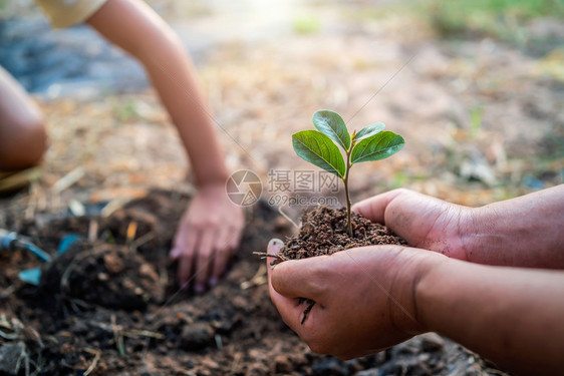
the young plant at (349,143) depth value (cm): 47
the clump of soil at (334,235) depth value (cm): 49
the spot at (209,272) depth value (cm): 68
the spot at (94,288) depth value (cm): 61
